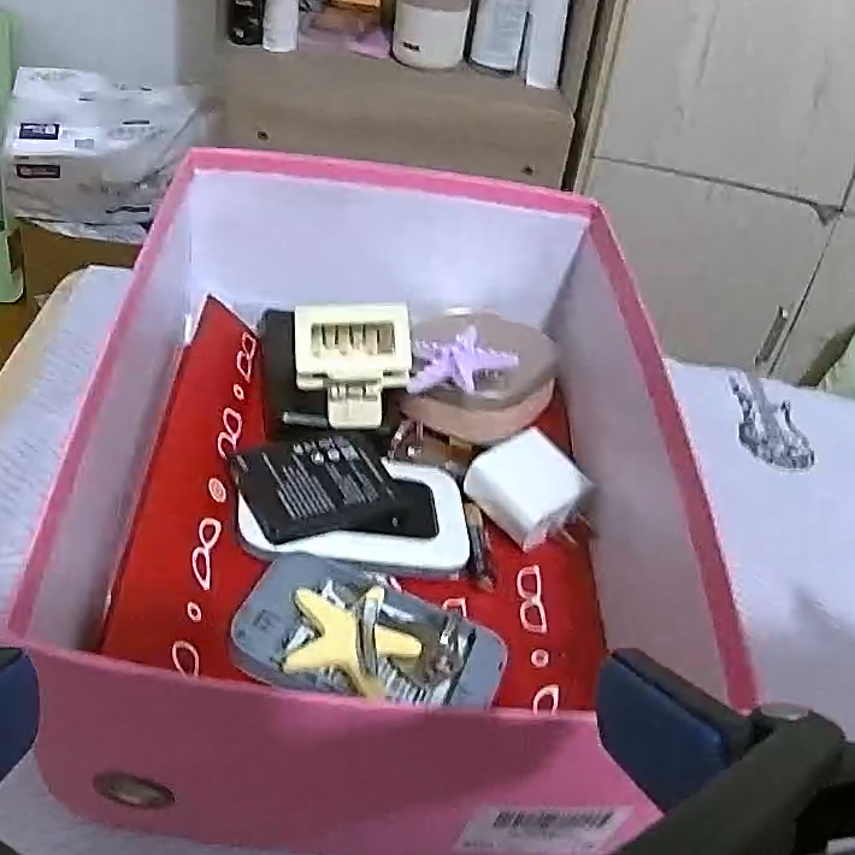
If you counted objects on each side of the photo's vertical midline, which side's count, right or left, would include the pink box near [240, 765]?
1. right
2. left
2. left
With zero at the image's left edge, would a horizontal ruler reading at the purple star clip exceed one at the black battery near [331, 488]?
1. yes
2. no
1. yes
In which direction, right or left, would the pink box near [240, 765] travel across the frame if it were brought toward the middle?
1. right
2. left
1. right
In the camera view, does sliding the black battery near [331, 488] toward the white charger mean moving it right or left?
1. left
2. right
2. right
